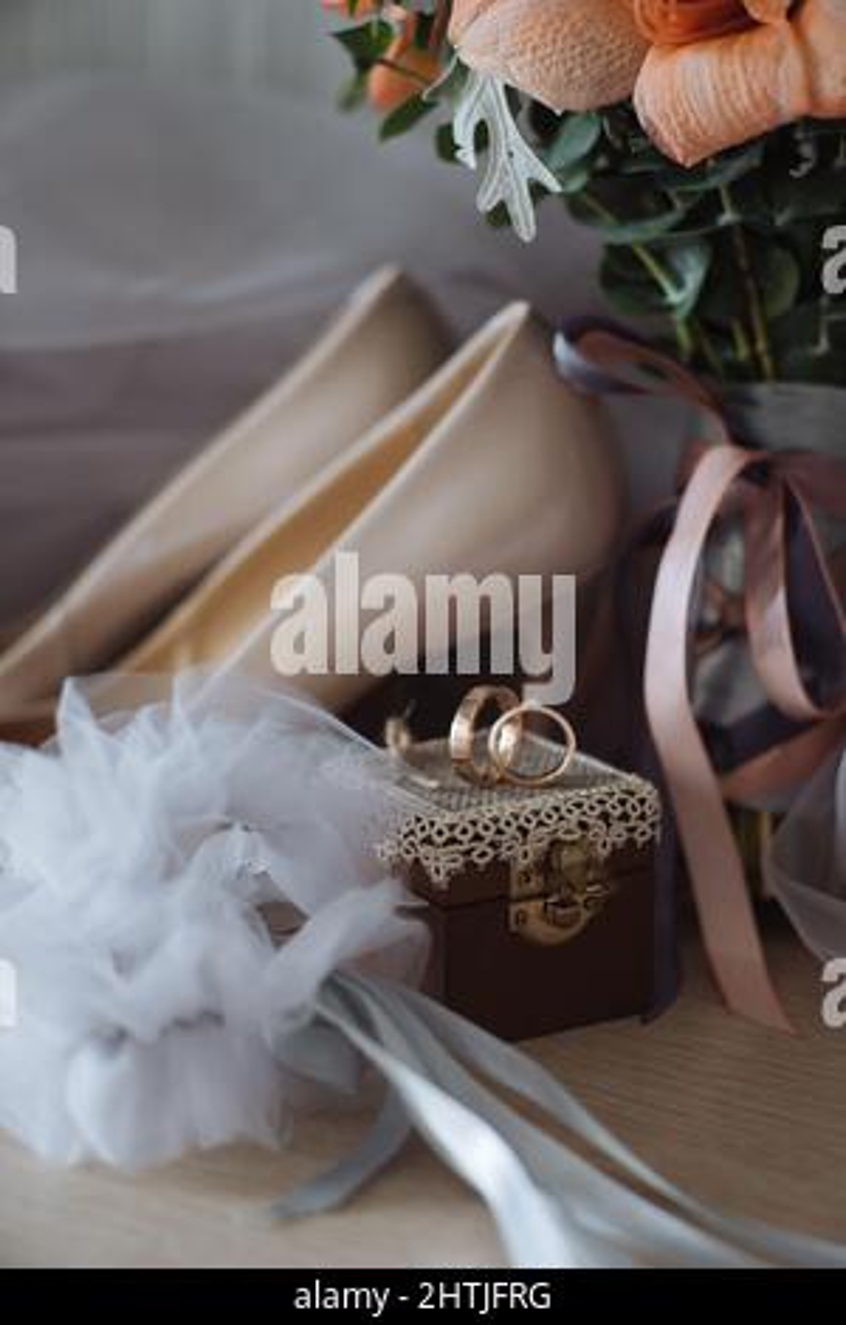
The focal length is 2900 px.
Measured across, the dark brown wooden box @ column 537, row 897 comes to 0.061m.
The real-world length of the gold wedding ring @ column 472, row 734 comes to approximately 0.023m.
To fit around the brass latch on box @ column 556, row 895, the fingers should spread 0.025m.
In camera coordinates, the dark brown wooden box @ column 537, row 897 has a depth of 0.667m.
